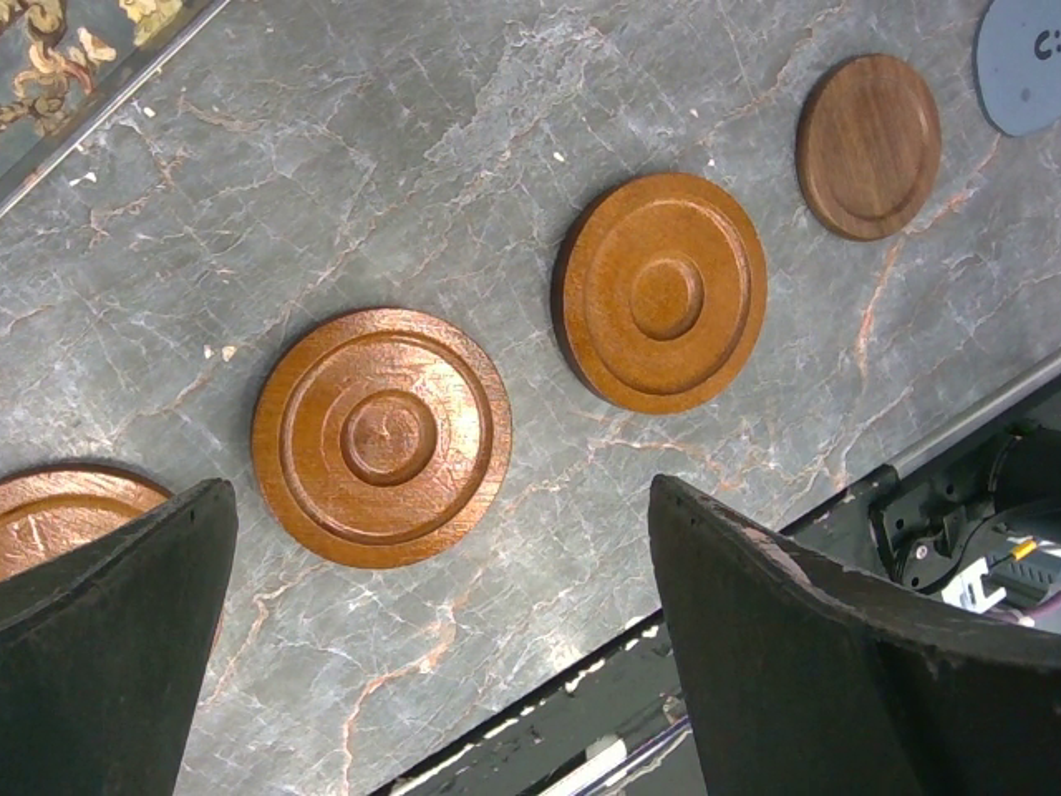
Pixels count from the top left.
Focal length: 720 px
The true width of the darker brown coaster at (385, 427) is 4.2 in.
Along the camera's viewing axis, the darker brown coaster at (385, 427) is 11.7 in out.
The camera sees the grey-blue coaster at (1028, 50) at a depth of 15.1 in.
